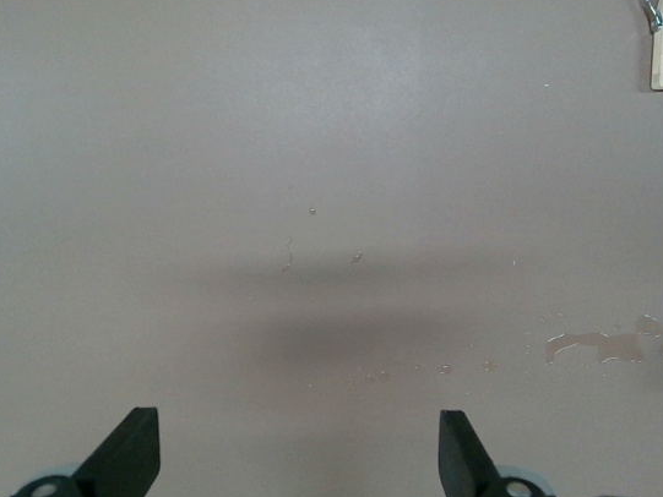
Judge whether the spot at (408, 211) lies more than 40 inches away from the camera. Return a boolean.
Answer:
False
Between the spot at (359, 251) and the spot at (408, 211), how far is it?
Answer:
2.9 inches
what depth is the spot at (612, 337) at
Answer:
22.4 inches
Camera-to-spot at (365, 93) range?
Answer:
20.8 inches
